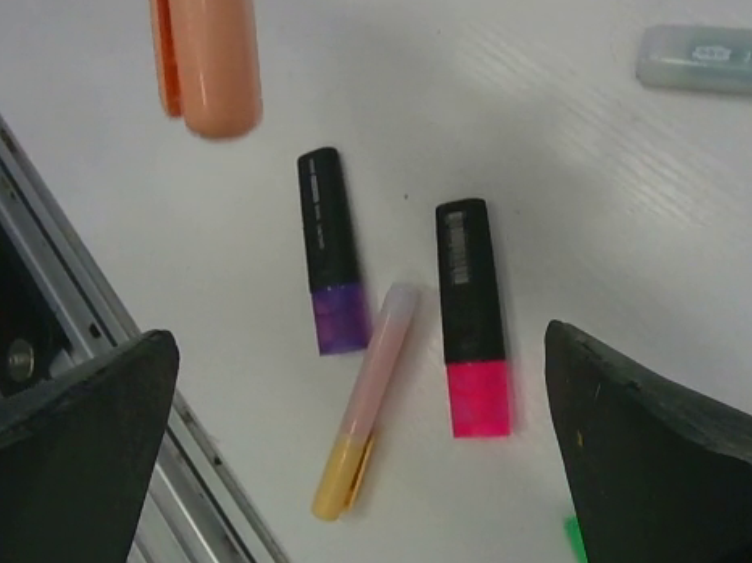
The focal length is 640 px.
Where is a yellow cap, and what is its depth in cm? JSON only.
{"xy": [347, 462], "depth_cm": 29.5}
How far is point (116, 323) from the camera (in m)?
0.406
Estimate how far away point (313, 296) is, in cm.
31.7
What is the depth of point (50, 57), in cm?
46.5
